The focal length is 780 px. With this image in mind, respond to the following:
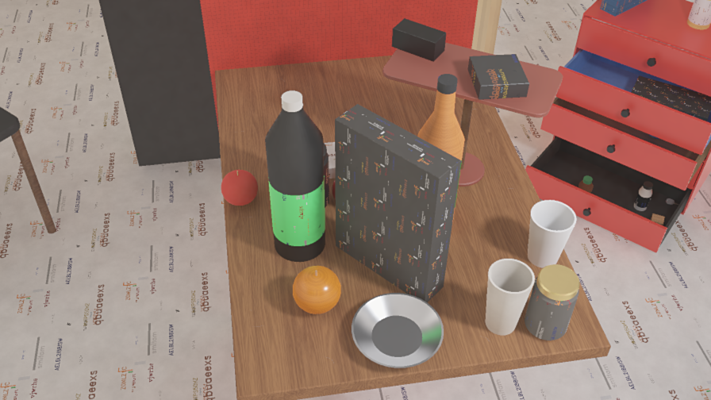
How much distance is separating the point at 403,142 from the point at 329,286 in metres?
0.255

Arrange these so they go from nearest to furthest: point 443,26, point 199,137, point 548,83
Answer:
1. point 548,83
2. point 443,26
3. point 199,137

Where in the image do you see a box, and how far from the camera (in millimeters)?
(418, 40), 1337 millimeters

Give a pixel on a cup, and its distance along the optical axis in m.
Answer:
[504, 301], 1.141 m

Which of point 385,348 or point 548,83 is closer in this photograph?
point 385,348

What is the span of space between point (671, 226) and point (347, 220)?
1.731 m

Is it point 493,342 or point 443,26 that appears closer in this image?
point 493,342

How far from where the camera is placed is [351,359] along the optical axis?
1.172 metres

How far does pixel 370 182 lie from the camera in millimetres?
1168

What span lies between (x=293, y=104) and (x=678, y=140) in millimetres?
1657

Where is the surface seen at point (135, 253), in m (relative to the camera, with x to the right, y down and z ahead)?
(-0.717, 0.174, 2.532)

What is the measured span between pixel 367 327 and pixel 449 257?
0.210 meters

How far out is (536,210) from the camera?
1281 millimetres

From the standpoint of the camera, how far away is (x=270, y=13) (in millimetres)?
1635

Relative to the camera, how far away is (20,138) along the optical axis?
2314mm

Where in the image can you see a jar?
(552, 301)

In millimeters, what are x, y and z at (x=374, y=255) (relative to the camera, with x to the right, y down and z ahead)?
(30, 90, 1269)

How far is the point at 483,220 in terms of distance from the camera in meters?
1.387

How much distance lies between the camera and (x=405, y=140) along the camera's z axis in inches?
43.72

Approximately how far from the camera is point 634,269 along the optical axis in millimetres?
2509
